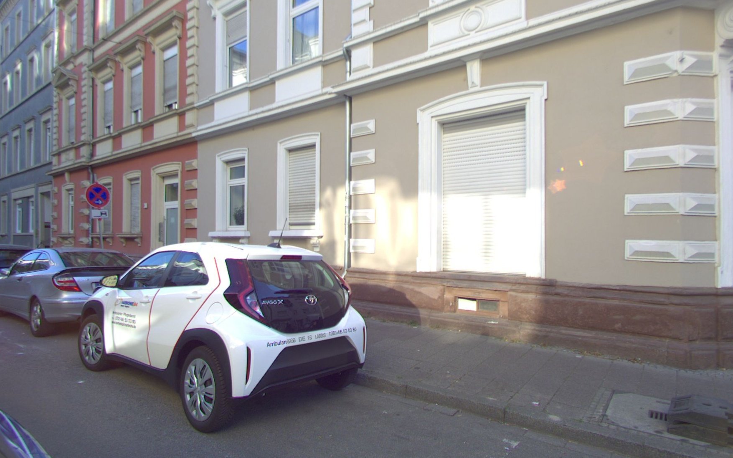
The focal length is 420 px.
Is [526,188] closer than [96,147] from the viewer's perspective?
Yes

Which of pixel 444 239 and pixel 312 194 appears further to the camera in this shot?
pixel 312 194

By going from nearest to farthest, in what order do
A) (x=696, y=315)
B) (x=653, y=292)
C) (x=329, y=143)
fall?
(x=696, y=315), (x=653, y=292), (x=329, y=143)

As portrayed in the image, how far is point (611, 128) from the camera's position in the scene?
211 inches

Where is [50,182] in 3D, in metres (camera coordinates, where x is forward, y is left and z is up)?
(18.28, 14.33, 2.07)

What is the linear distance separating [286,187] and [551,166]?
221 inches

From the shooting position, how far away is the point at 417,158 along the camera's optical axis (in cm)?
703

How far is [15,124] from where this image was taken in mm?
22238

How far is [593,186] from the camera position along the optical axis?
5.48 m

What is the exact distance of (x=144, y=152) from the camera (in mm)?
13013

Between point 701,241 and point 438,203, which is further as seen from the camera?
point 438,203

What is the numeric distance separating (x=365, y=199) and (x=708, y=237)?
480 cm

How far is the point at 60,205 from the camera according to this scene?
1730 centimetres

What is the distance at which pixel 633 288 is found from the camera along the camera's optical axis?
16.9 ft

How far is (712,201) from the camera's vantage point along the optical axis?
16.0ft

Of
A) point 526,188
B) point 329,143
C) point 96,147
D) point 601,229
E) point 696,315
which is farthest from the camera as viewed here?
point 96,147

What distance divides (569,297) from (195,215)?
9.47 metres

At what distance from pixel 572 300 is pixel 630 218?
1202 mm

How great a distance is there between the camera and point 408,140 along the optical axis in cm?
710

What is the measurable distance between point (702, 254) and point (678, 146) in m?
1.23

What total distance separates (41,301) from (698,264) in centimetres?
890

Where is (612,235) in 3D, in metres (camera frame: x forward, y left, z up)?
(5.37, -3.07, -0.08)

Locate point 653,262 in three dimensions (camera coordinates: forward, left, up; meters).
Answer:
(5.09, -3.40, -0.38)
